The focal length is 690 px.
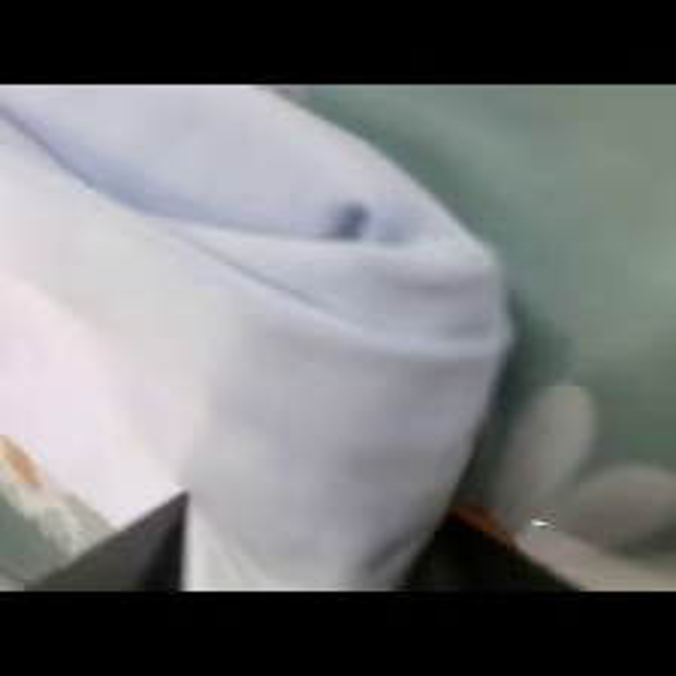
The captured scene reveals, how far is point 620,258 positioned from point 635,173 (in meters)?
0.013

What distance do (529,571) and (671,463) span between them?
0.036 metres

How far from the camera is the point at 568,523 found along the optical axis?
14.3 centimetres

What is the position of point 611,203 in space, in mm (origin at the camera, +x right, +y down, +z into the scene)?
(50, -27, 108)

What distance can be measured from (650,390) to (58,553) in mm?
405

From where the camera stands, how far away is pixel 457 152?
0.403 feet

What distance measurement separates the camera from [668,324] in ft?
0.363

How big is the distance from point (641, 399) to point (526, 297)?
0.026 meters

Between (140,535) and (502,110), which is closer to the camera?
(502,110)

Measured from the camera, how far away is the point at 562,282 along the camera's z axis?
0.120 metres

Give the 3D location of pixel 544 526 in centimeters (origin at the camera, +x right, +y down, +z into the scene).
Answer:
(5.4, 3.2, 14.8)

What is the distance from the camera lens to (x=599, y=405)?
0.411 ft

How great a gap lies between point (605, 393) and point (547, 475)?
25 millimetres

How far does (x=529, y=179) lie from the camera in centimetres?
11.6

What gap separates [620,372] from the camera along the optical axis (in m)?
0.120

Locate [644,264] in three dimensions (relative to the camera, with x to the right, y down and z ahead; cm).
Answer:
(5.5, -1.8, 10.9)

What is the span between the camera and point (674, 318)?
0.360 ft

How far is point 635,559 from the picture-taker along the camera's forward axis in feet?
0.444
